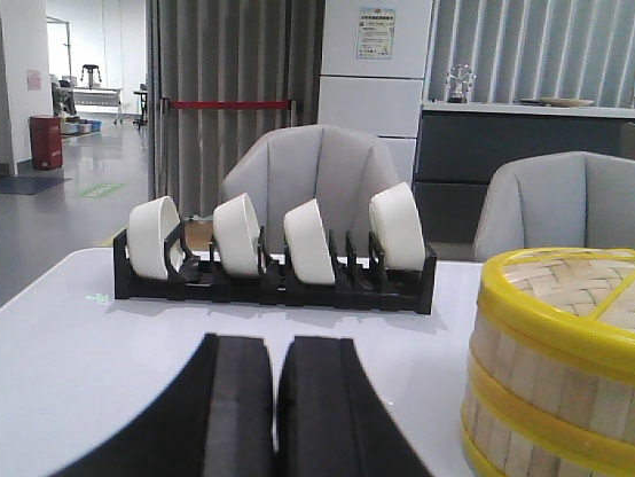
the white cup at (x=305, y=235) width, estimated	4.4 cm.
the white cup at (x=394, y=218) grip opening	5.5 cm.
